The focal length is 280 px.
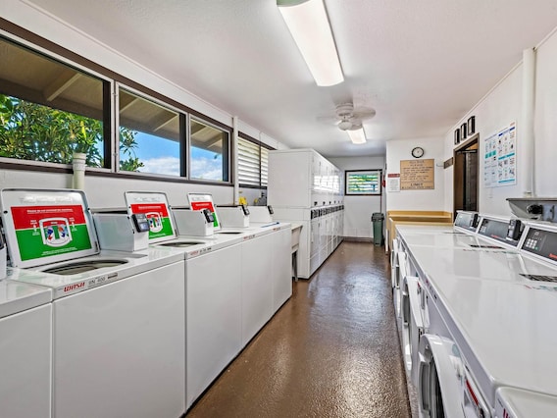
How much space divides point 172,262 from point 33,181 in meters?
1.18

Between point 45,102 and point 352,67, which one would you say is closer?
point 45,102

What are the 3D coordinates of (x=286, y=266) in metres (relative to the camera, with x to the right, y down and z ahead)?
(0.10, 0.69, 3.42)

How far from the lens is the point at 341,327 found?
9.10 feet

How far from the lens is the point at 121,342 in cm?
121

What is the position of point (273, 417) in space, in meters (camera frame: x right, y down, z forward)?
(-0.03, 1.20, 1.63)

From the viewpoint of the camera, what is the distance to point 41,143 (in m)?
1.92

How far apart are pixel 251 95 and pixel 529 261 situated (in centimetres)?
297

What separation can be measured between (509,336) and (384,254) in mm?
5826

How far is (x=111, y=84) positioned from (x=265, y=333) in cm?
258

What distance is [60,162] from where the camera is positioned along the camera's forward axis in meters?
2.01

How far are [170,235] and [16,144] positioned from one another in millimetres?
1126

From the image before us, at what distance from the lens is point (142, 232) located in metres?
1.67

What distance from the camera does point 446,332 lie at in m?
0.91

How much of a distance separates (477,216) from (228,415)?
273cm

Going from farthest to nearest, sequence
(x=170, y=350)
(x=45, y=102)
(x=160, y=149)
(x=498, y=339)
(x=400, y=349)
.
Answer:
1. (x=160, y=149)
2. (x=400, y=349)
3. (x=45, y=102)
4. (x=170, y=350)
5. (x=498, y=339)

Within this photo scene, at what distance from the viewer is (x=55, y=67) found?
79.1 inches

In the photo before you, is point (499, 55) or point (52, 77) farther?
point (499, 55)

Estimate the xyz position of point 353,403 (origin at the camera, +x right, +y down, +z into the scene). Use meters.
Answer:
(0.46, 1.19, 1.73)

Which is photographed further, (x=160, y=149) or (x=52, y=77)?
(x=160, y=149)

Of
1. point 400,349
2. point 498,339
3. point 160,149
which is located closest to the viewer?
point 498,339

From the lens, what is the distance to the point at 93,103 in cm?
229

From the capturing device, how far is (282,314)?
309cm
